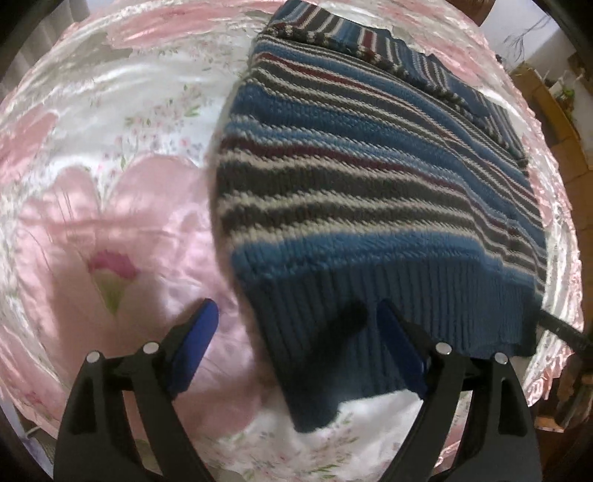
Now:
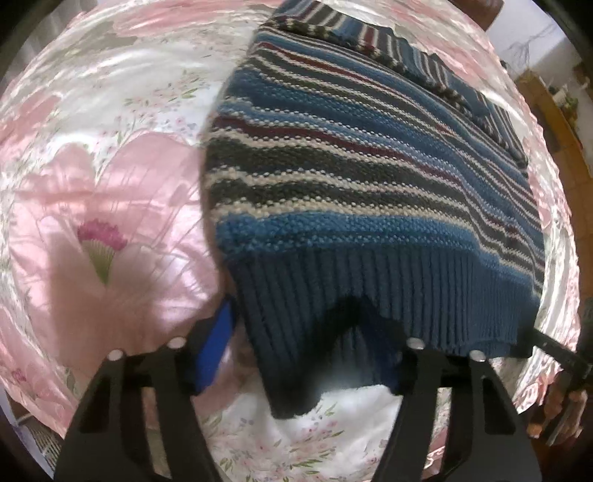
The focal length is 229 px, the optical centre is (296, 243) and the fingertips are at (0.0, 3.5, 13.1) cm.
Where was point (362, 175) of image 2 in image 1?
[371, 192]
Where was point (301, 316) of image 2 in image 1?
[319, 336]
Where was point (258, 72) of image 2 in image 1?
[262, 87]
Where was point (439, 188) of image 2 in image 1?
[444, 199]
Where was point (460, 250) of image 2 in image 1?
[466, 260]
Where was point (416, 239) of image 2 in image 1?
[424, 253]
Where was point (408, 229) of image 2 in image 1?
[417, 244]
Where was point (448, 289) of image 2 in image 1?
[455, 298]
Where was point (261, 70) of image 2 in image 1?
[265, 84]
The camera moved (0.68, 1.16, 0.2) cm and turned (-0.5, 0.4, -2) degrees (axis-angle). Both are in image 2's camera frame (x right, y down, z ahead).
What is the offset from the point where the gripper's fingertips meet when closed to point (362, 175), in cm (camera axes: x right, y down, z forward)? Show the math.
Same point in image 1: (371, 192)
Lens distortion: too large to triangulate
Depth: about 14.1 cm
Right of the camera: about 4.3 cm
Down from the camera: about -4.5 cm
Offset = (right, down, depth) - fingertips = (4.3, -4.5, 14.1) - (0.0, 3.5, 13.1) = (4.3, -8.0, 1.0) cm
Between the fingers? no
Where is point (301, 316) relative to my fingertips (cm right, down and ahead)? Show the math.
Same point in image 1: (319, 336)
Lens distortion: too large to triangulate
Depth: about 11.0 cm
Right of the camera = (x - centre x) * depth / focal length = (301 - 296) * 11.0 / 229 = 0.2 cm
Down from the camera = (y - centre y) * depth / focal length = (316 - 243) * 11.0 / 229 = 3.5 cm
Offset = (right, down, depth) - fingertips = (0.2, 3.5, 11.0) - (0.0, 3.5, 13.1) = (0.2, 0.0, -2.1) cm
Between the fingers? yes
